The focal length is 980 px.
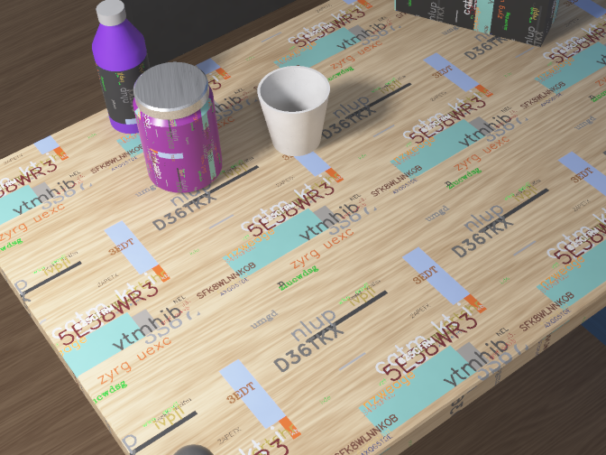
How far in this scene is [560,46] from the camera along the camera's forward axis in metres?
1.212

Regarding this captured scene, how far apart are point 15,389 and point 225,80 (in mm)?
740

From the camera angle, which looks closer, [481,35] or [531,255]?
[531,255]

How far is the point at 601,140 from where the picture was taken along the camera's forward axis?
110.1cm

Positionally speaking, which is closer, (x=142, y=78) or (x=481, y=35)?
(x=142, y=78)

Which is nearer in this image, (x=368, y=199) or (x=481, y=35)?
(x=368, y=199)

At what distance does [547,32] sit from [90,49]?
4.235 ft

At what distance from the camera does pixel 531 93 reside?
1.157 metres

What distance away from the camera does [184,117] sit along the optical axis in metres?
0.991

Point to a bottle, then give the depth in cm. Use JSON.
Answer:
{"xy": [119, 63], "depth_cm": 105.9}

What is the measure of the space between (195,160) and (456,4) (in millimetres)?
416

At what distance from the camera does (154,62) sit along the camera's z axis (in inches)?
85.21

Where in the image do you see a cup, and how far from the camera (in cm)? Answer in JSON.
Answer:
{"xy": [294, 97], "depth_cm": 111.2}

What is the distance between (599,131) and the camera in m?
1.110

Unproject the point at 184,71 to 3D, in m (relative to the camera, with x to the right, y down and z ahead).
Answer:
(-0.124, -0.162, 1.015)

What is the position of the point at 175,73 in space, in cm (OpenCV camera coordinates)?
(-13.3, -16.0, 101.4)

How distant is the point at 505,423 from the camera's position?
1.558 m

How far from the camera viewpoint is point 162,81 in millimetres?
1006

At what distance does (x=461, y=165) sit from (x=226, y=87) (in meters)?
0.305

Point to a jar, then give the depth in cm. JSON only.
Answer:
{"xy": [178, 126], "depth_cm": 99.1}
